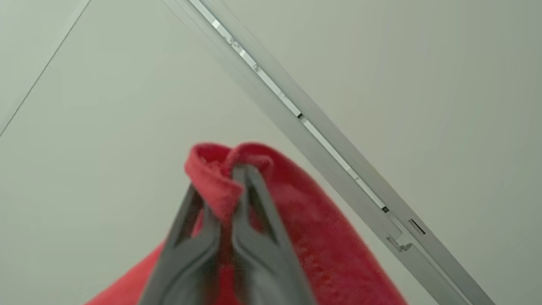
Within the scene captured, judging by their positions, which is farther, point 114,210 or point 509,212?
point 114,210

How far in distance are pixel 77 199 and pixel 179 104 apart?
355 millimetres

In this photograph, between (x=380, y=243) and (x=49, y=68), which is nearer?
(x=380, y=243)

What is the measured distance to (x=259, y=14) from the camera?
80.6cm

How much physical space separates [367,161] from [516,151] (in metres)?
0.224

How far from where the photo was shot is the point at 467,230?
78.1 cm

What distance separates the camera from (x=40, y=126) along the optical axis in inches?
37.92

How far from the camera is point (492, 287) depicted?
0.789m

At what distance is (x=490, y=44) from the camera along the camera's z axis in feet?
2.350

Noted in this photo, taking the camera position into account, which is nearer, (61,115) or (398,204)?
(398,204)

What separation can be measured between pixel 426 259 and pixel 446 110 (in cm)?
25.9

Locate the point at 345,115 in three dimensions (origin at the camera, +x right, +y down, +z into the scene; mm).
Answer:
(128, -67, 801)

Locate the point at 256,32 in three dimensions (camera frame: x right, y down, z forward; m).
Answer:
(-0.029, -0.223, 0.814)

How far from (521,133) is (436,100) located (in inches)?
5.15

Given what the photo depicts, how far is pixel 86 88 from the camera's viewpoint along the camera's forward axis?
0.911 meters

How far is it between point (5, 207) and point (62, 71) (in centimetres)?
40.8

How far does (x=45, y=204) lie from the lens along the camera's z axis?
3.301ft

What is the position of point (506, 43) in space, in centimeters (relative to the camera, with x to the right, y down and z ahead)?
(35.3, -16.7, 71.0)

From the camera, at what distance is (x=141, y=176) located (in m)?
0.922

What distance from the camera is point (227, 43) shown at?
2.692 ft

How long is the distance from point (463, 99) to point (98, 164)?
0.727 meters
